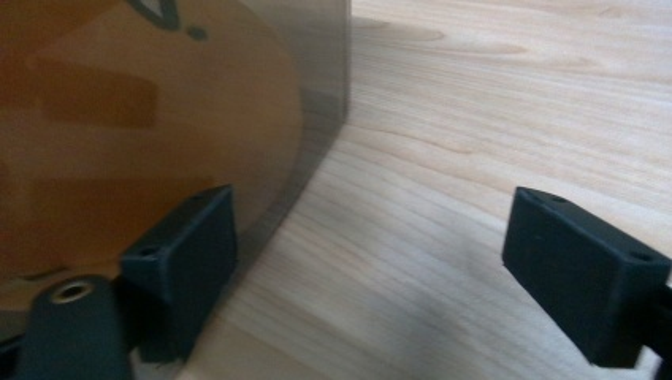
Which is nearer to us in this shot, pixel (446,87) or pixel (626,307)? -> pixel (626,307)
hey which is further back, pixel (187,149) or pixel (514,151) -> pixel (514,151)
What's the 3D distance pixel (622,281) to pixel (187,149)? -> 10.3 cm
How far off is pixel (322,105) from whoever took this picture? -> 15.6 cm
